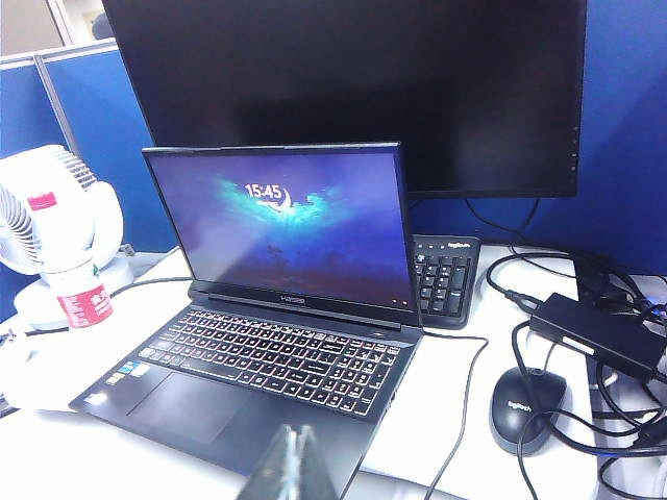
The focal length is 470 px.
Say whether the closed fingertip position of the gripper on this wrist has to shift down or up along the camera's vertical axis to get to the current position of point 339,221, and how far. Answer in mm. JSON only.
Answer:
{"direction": "up", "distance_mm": 68}

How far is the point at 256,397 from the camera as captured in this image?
20.51 inches

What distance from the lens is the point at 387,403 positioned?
48.6 cm

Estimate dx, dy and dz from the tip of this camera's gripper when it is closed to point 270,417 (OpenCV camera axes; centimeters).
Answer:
(-6.3, 13.8, 39.7)

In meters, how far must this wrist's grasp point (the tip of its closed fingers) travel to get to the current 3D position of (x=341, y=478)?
0.362

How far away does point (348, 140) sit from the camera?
0.641 m

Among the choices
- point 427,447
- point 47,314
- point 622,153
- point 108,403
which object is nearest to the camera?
point 427,447

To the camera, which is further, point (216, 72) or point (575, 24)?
point (216, 72)

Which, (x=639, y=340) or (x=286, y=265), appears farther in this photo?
(x=286, y=265)

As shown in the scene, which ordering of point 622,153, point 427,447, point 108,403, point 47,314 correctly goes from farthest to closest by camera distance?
point 47,314 → point 622,153 → point 108,403 → point 427,447

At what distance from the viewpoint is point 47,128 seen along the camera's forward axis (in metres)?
0.995

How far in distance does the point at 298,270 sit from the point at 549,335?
1.021ft

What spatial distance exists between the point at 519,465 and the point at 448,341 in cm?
18.6

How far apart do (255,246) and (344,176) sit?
18.2 cm

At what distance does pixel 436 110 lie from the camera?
0.581m

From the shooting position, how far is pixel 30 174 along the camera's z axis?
75.2cm

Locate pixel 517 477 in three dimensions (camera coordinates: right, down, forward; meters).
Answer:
(0.152, 0.196, 0.407)

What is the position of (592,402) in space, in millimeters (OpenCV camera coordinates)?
(271, 165, 511)

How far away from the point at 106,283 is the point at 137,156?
11.23 inches

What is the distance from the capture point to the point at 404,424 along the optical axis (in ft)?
1.553

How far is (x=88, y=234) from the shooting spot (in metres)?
0.832

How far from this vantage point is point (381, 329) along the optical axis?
1.940ft

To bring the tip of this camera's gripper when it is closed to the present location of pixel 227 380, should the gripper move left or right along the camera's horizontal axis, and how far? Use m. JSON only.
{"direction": "left", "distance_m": 0.121}

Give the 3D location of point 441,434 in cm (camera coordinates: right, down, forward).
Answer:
(9.8, 17.9, 45.6)

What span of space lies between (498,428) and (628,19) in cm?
52.3

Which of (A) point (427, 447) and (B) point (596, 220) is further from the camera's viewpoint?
(B) point (596, 220)

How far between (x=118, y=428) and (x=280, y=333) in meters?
0.221
